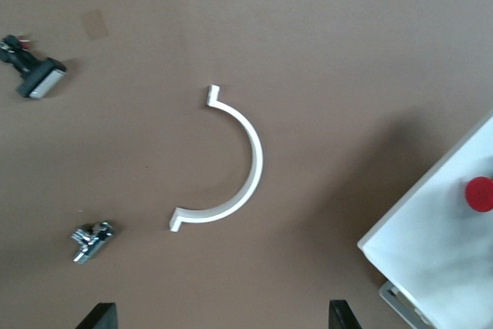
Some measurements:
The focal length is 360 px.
Seen from the wrist camera, the red button at pixel (482,192) is offset from the fingertips by 0.264 m right.
Seen from the wrist camera, the silver fitting at pixel (93,236) is offset from the fingertips by 0.181 m left.
Seen from the wrist camera, the white curved strip at pixel (182,215) is offset from the fingertips by 0.075 m left.
To be level with the red button at pixel (482,192), the gripper must still advance 0.224 m.
The forward offset of the white curved strip at pixel (182,215) from the gripper's fingertips along the approach axis is 0.300 m.
The estimated depth of the silver fitting at pixel (93,236) from the camera is 0.442 m.
